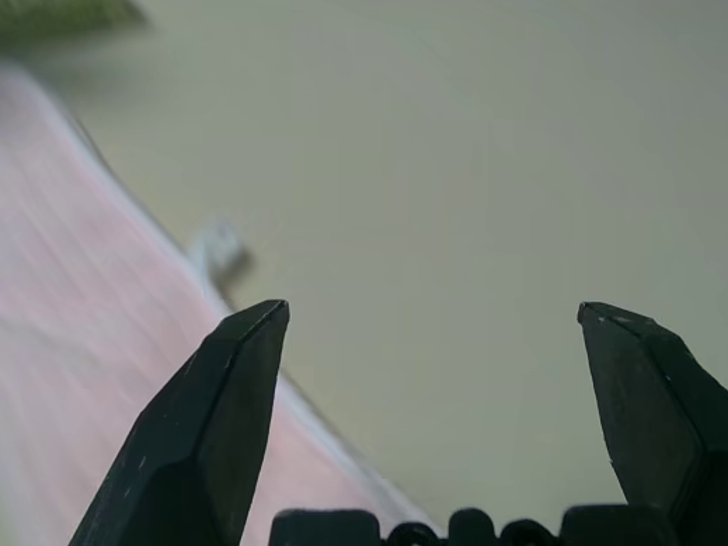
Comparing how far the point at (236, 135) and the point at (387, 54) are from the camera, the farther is the point at (387, 54).
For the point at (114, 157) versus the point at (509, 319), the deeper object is the point at (114, 157).
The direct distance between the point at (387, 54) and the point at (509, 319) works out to 0.29 m.
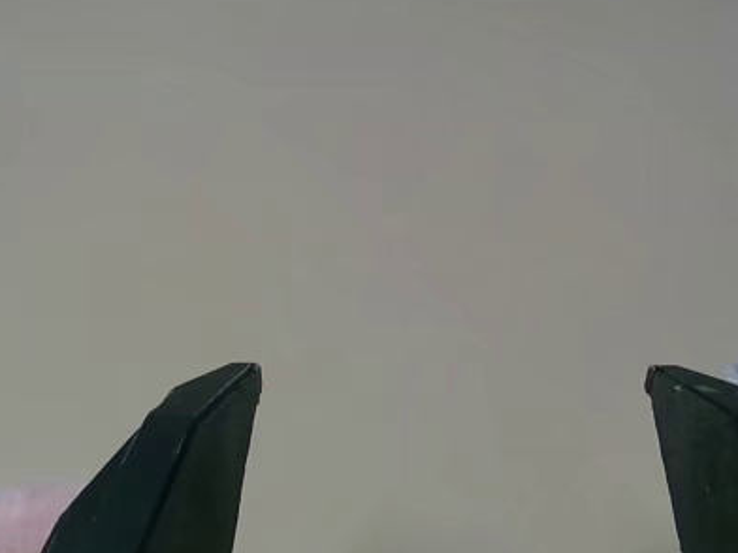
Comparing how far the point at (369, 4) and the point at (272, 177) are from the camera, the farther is the point at (369, 4).
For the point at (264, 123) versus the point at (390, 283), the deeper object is the point at (264, 123).
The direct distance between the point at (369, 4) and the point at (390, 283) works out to 0.35 m.
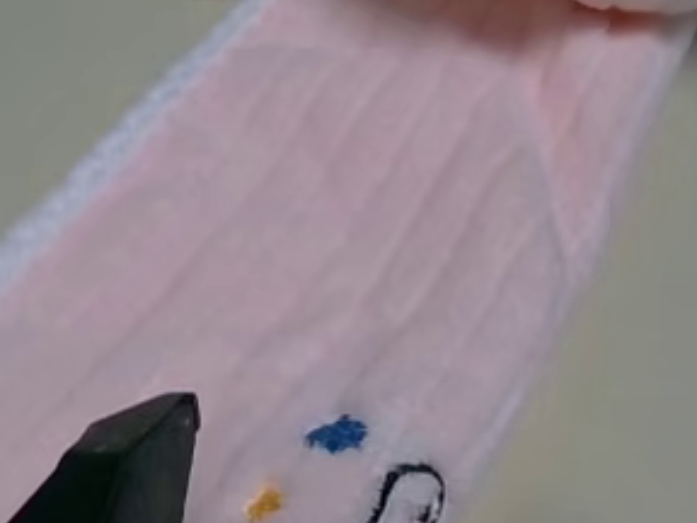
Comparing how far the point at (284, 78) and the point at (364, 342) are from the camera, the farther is the point at (284, 78).
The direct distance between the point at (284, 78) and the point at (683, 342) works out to 0.12 m.
